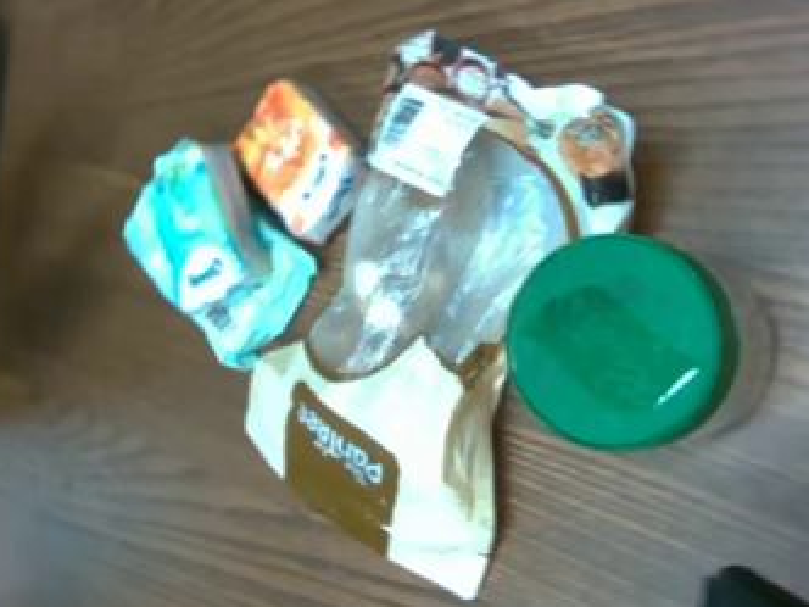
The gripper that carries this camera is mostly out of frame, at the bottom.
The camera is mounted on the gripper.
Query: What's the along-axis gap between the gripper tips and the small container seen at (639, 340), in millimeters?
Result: 135 mm
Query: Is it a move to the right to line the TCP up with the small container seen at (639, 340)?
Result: yes
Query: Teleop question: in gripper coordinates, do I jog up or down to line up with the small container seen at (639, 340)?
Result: down
